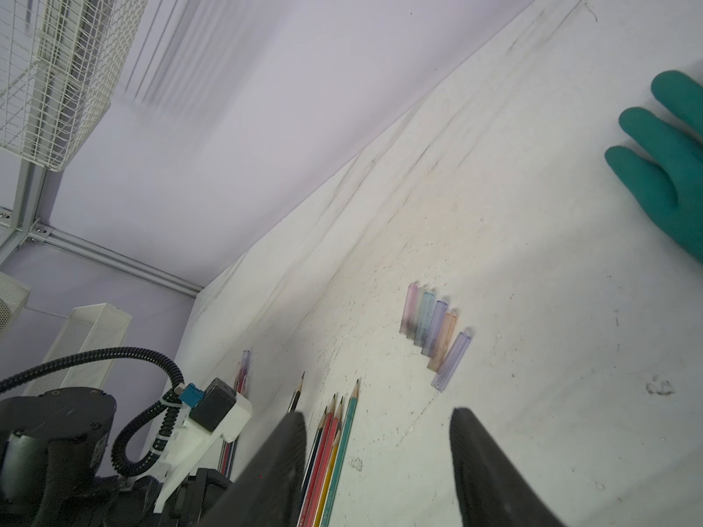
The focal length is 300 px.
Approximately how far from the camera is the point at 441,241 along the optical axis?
0.295m

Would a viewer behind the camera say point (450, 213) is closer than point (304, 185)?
Yes

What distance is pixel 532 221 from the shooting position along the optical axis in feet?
0.758

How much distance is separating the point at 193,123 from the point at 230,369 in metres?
0.411

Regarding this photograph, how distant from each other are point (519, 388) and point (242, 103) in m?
0.544

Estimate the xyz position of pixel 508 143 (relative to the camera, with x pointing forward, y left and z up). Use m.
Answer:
(0.281, -0.157, 0.112)

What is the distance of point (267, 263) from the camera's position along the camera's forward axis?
2.046 ft

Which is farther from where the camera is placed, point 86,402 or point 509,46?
point 509,46

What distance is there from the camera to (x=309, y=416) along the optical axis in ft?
1.112

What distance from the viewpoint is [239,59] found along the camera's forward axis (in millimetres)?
458

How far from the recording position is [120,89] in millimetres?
504

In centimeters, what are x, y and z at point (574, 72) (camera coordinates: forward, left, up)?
(25.7, -20.8, 16.6)

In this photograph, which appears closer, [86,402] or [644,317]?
[644,317]

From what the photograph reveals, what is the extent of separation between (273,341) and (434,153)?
34.5cm

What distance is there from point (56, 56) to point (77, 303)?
555mm

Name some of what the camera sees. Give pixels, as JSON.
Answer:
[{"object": "wire basket", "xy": [26, 77]}]

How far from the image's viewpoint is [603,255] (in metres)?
0.184

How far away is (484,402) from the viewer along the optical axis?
0.206m
